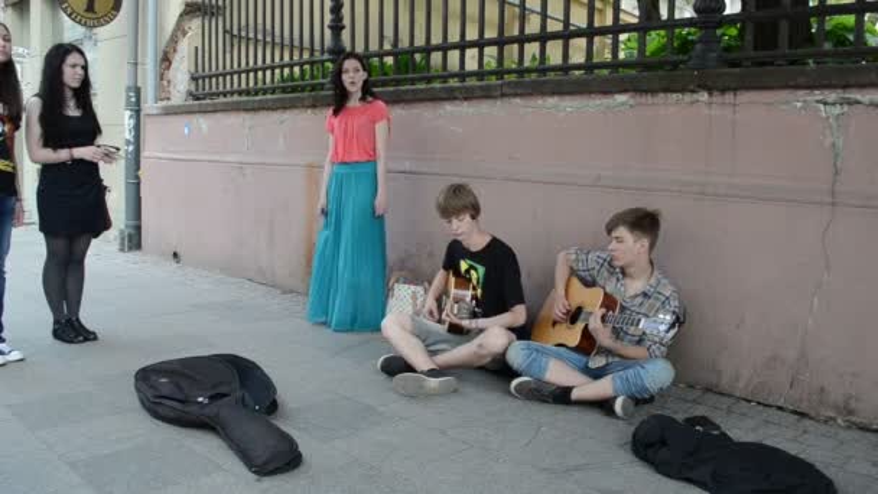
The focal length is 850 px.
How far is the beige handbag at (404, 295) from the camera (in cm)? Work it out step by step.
Edges: (406, 271), (406, 313)
Real span ~ 24.9 cm
Span in pixels = 313 - 271 = 42 px
Distance from the camera = focal length * real span / span in pixels = 850 * 24.9 / 42 = 503.9 cm
